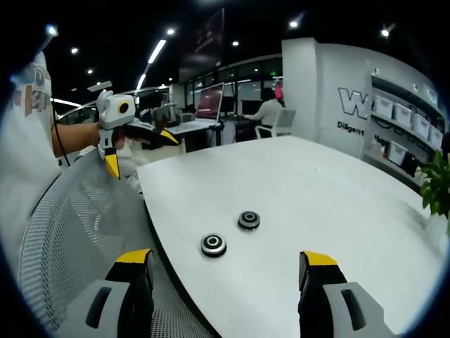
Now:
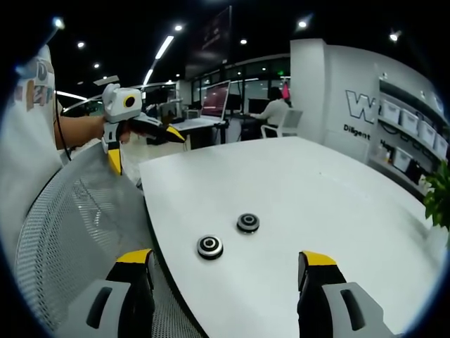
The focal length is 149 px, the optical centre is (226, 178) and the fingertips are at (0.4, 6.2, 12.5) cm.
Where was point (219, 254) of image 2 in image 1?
[223, 252]
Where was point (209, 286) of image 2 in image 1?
[214, 283]
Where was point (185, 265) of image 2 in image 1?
[190, 264]
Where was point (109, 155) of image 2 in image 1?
[106, 160]
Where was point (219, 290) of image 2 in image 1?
[224, 287]
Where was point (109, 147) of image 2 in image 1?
[106, 153]
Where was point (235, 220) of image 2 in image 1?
[236, 217]
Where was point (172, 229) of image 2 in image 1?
[174, 229]
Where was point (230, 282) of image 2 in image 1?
[235, 278]
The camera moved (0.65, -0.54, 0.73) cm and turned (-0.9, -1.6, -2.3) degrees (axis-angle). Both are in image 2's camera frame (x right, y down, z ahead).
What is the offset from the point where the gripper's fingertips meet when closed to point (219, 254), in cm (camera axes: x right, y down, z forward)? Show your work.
Match in image 1: (223, 252)
Lens distortion: small
With the camera's turn undone = (223, 252) rotated by (0.9, 1.6, 2.3) degrees = (224, 249)
Disparity in x = 224 - 219 = 5 px, too small to triangulate
Depth by eye: about 22.0 cm
Right of the camera: about -1.2 cm
Down from the camera: about 12.4 cm
From the fingertips = (right, down, depth) - fingertips = (-1.2, 12.4, 22.0) - (0.4, 6.2, 12.5) = (-1.6, 6.2, 9.5) cm
Between the fingers? no
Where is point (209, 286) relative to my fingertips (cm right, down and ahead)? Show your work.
Match in image 1: (214, 283)
Lens distortion: too large to triangulate
Depth by eye: about 17.5 cm
Right of the camera: about -2.6 cm
Down from the camera: about 15.6 cm
From the fingertips = (right, down, depth) - fingertips = (-2.6, 15.6, 17.5) - (0.4, 6.2, 12.5) = (-3.0, 9.4, 5.0) cm
Between the fingers? no
